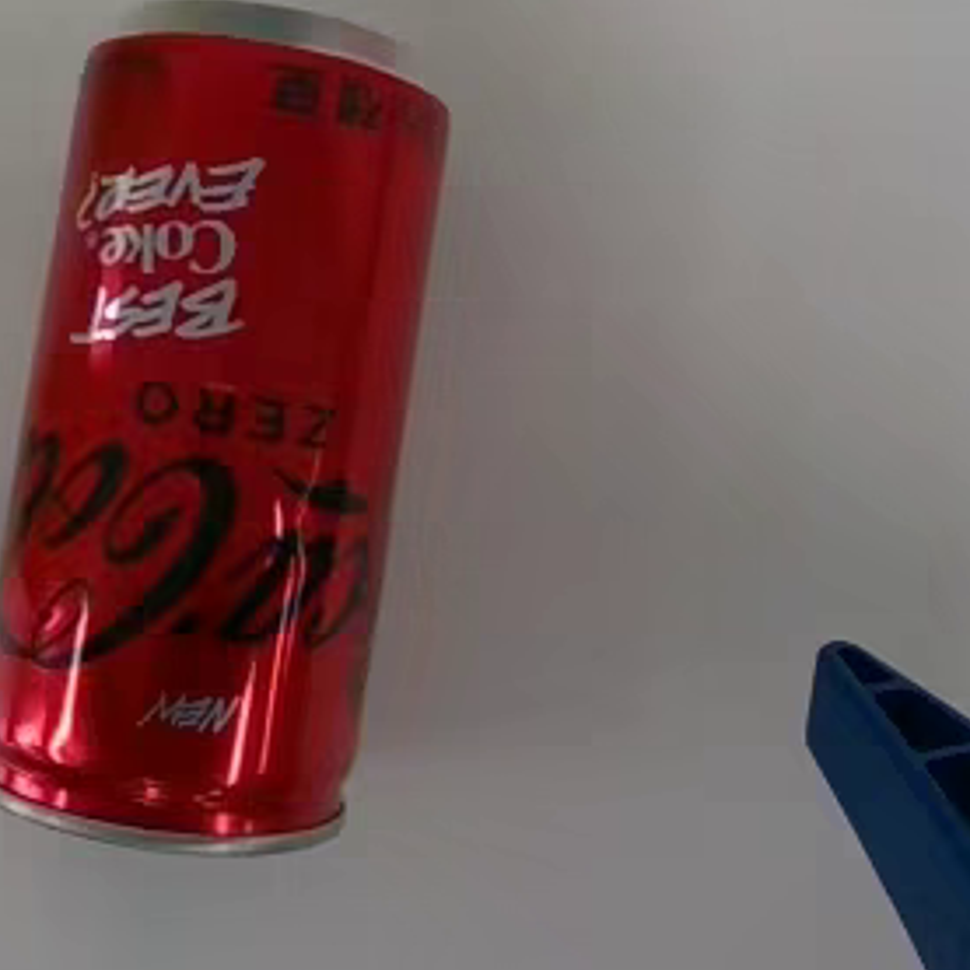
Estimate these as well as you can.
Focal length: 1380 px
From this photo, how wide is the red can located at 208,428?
1.9 inches

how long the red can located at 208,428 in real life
3.8 inches

